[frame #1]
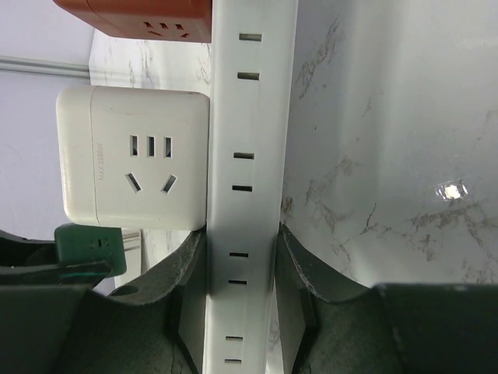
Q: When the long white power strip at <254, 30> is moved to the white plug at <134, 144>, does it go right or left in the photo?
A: left
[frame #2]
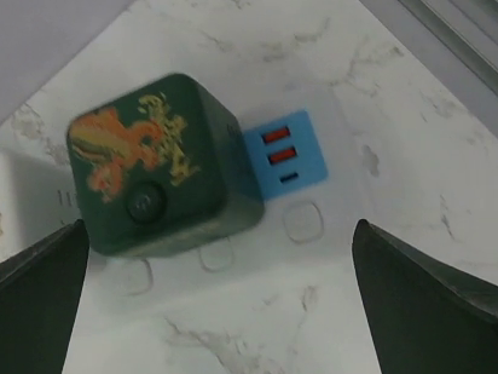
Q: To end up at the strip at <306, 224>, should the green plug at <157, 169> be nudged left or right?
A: right
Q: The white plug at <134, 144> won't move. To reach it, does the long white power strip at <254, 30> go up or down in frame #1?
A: down
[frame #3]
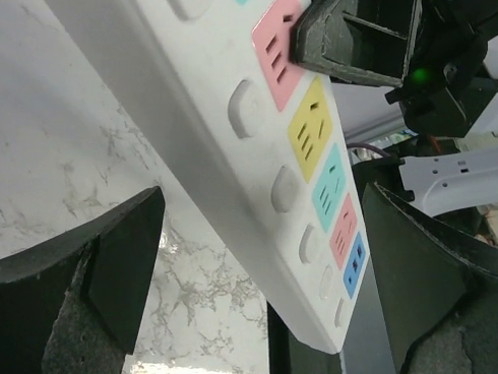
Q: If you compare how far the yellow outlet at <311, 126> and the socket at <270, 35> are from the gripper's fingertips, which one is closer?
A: yellow outlet
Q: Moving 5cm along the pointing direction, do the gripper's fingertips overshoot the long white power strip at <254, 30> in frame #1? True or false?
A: True.
